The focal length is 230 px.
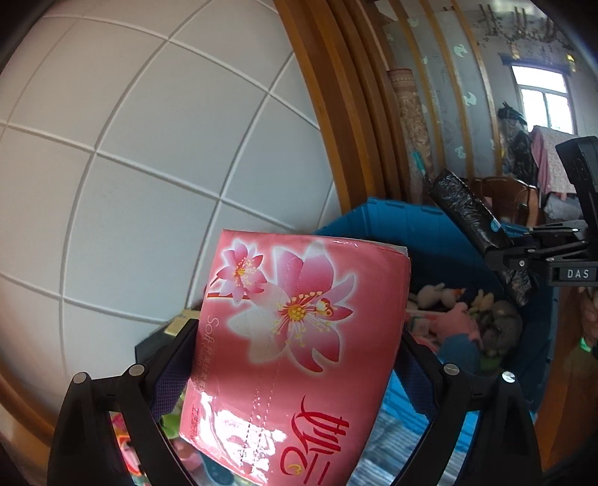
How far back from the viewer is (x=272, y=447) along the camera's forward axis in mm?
65

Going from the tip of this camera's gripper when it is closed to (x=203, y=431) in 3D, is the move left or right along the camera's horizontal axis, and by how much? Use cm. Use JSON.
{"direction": "left", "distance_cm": 4.0}

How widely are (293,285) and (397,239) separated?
642mm

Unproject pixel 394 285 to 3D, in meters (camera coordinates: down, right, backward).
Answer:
(0.011, 0.036, -0.079)

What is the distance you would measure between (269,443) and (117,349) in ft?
2.53

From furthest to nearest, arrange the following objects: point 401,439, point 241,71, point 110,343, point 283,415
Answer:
point 241,71 > point 110,343 > point 401,439 > point 283,415

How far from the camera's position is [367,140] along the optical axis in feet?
2.64

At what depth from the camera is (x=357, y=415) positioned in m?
0.07

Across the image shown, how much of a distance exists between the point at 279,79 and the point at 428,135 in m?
1.07

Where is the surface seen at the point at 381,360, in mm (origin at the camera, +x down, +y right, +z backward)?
(37, 31, -72)

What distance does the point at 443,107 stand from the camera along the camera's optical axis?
1.03 metres

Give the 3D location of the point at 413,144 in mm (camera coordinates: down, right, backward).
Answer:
(-632, 672, -1076)

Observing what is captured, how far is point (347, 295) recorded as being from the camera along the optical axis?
8.1 centimetres

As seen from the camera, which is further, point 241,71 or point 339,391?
point 241,71

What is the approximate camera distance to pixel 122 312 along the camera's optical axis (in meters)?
0.54

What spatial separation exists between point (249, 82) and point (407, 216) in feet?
2.23

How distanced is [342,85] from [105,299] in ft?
3.60

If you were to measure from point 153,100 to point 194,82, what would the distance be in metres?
0.14

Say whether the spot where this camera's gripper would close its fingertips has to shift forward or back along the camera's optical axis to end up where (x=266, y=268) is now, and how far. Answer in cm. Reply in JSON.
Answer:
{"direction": "back", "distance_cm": 3.7}

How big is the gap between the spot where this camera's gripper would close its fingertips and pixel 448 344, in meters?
0.38

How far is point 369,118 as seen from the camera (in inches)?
30.96

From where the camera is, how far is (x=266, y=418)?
0.231 feet

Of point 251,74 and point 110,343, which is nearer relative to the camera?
point 110,343

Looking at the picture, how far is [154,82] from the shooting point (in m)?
0.44

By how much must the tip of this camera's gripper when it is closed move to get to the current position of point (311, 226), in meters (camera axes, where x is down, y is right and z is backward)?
(-0.151, 0.066, -0.799)

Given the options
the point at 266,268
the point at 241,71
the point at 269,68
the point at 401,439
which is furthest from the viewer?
the point at 269,68

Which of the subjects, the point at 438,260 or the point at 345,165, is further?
the point at 345,165
